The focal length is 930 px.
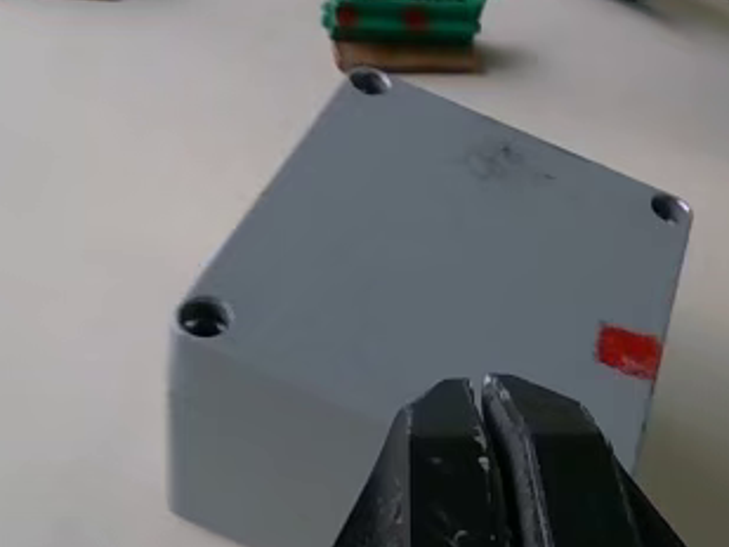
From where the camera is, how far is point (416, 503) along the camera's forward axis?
6.9 centimetres

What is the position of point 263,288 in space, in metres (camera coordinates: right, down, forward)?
(-0.016, 0.002, 0.145)

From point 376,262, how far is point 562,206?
0.131 feet

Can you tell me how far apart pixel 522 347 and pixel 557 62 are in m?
0.177

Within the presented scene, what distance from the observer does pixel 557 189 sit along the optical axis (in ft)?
0.570

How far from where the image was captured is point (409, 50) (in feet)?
0.922

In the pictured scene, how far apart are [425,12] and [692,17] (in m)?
0.117

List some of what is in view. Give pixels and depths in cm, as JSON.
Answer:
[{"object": "lid", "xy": [458, 225], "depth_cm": 16.3}]

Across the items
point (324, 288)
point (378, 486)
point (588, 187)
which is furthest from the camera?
point (588, 187)

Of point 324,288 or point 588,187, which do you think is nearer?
point 324,288

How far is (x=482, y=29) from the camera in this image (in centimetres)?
30.4

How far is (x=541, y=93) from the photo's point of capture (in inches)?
11.34

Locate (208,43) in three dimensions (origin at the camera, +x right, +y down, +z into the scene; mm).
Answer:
(-45, -66, 272)

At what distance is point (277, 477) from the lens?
0.152 m

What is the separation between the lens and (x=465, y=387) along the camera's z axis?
9.7 cm

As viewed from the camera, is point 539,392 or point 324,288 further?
point 324,288

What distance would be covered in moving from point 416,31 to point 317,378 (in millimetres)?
168

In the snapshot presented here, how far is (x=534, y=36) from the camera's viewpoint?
307 millimetres
